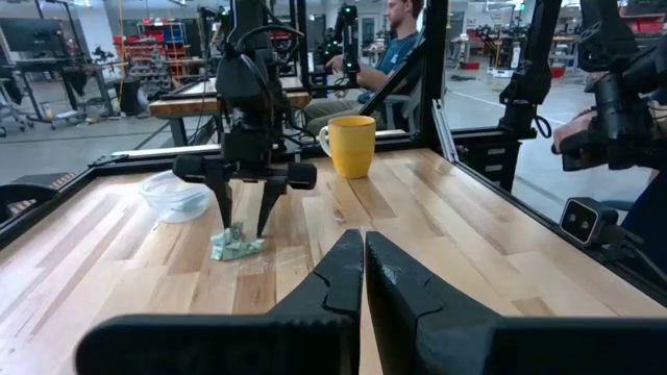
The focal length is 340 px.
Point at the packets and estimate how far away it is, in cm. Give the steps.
Position in the image: (238, 247)
Edge pixels: (230, 226), (240, 257)
Apparent size = sqrt((240 - 230)**2 + (257 - 226)**2) = 33 px
True size ~ 4.3 cm
Depth = focal length * true size / apparent size = 340 * 4.3 / 33 = 44.3 cm
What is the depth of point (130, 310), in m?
0.335
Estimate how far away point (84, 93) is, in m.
4.462
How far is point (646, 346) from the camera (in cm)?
3.6
